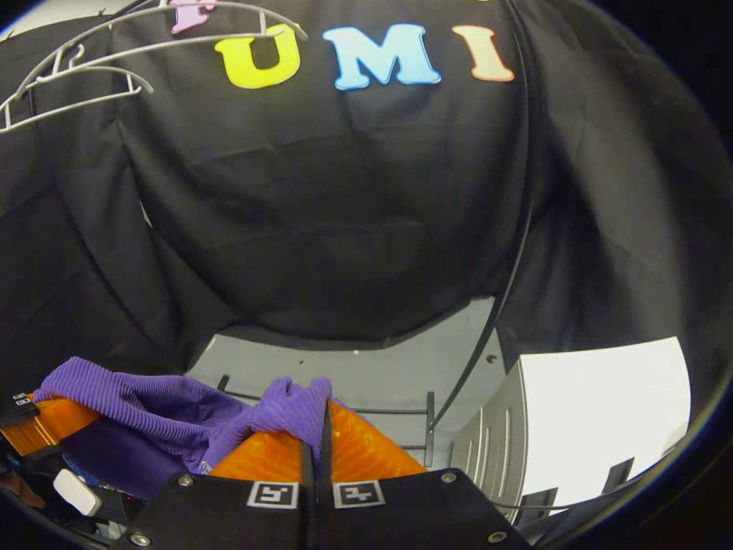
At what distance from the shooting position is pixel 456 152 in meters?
0.875

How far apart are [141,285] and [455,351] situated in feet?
4.336

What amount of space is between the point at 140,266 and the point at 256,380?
2.336 feet

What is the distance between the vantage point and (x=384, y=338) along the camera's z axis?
120.8 centimetres

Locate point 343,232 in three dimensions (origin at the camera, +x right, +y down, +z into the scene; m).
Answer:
(-0.080, -0.171, 1.022)

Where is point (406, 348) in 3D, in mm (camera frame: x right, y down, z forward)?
(174, 341, 1162)

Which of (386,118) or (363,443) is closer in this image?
(363,443)

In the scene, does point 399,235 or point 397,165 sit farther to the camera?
point 399,235

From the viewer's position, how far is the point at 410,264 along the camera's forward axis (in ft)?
3.577

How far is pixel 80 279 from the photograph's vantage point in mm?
663

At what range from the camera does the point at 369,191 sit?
0.951 m

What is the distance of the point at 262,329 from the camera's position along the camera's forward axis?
4.147 ft

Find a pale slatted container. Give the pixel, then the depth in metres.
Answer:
(504, 432), 0.434 metres

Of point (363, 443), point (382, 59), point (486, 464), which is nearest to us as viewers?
point (363, 443)

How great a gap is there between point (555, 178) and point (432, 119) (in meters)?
0.506

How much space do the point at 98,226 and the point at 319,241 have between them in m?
0.878

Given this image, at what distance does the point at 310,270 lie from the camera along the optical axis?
43.12 inches

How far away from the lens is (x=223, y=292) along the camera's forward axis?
3.904ft
